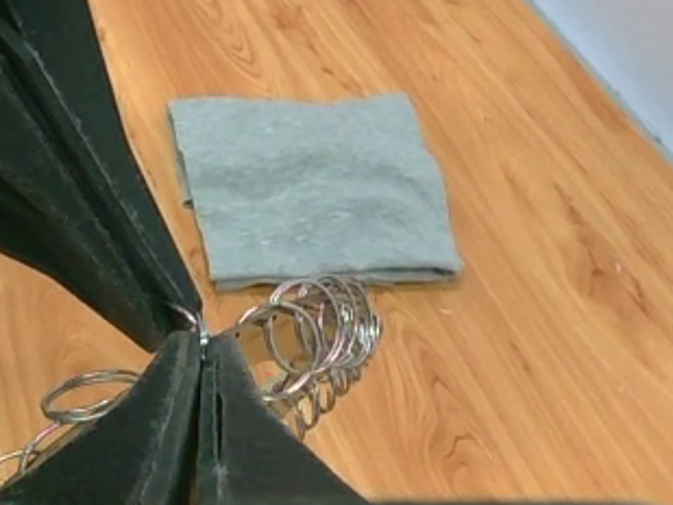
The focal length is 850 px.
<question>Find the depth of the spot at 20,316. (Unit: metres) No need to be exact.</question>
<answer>0.48</answer>
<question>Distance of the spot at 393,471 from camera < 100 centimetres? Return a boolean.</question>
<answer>True</answer>
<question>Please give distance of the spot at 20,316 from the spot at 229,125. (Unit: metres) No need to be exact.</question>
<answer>0.21</answer>
